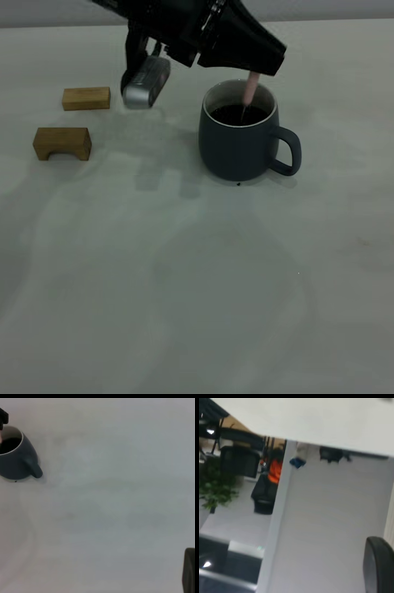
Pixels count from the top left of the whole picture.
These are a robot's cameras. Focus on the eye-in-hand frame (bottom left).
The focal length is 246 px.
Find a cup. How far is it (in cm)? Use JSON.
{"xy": [14, 463], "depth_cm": 51.0}
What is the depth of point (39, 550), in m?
0.477
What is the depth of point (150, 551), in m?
0.480
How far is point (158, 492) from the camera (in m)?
0.547
